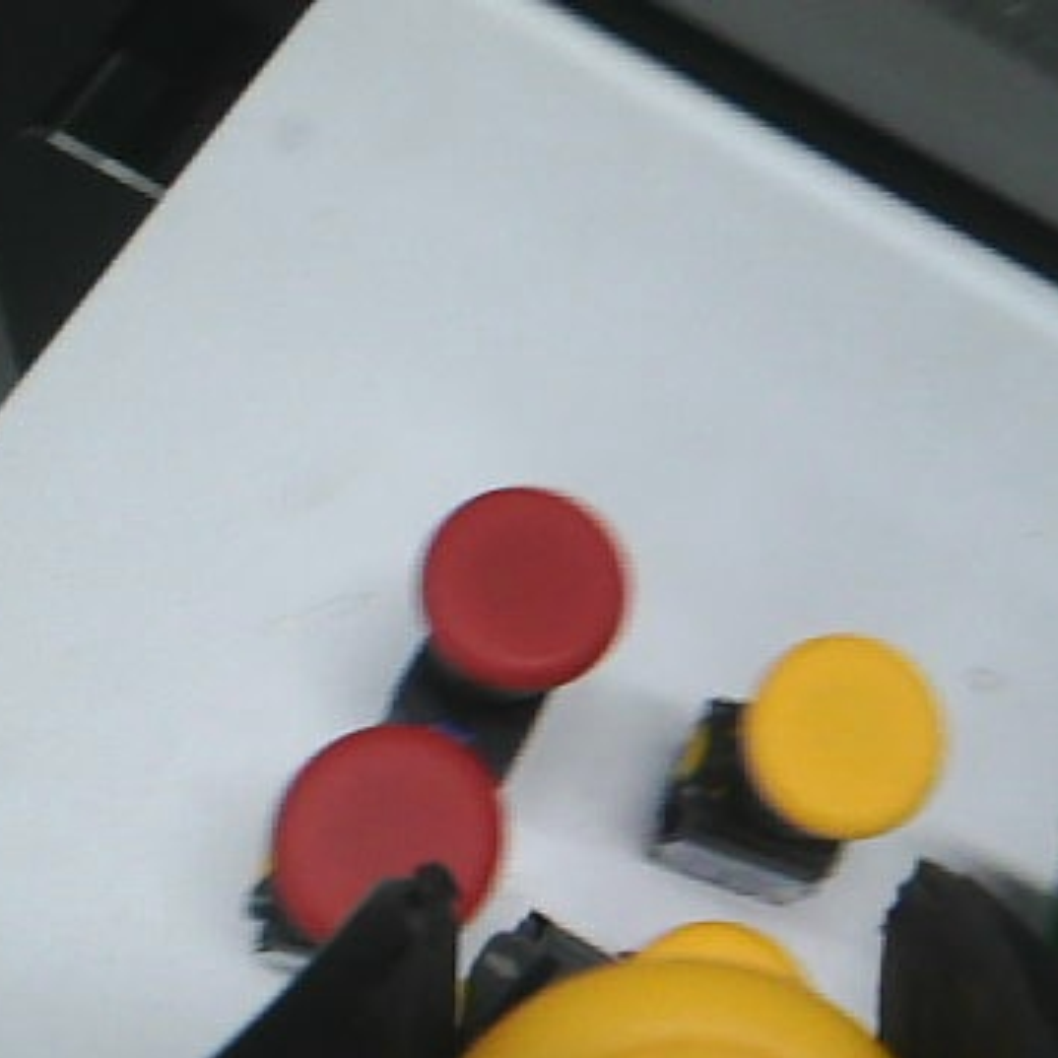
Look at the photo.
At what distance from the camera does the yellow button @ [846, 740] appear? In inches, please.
around 10.2 inches
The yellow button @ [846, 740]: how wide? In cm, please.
around 3.7 centimeters
